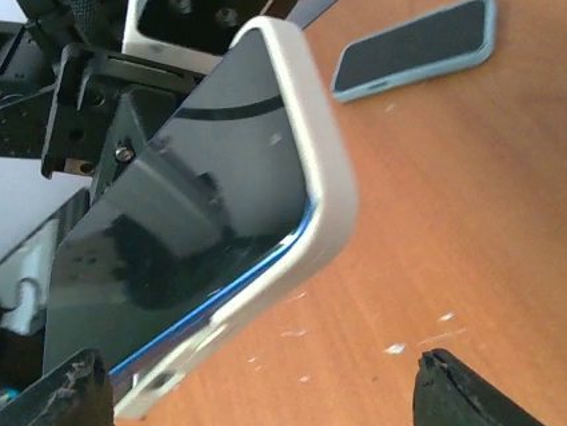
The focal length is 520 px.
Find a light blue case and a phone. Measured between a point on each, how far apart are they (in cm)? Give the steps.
Light blue case: pixel (455, 64), depth ~ 43.0 cm
Phone: pixel (448, 39), depth ~ 44.6 cm
Difference across the image ~ 2.6 cm
Depth difference = 44.6 - 43.0 = 1.6 cm
Straight-line distance = sqrt(difference across the image**2 + depth difference**2) = sqrt(2.6**2 + 1.6**2) = 3.1 cm
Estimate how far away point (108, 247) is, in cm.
17.9
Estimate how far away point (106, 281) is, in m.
0.175
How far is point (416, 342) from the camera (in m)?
0.329
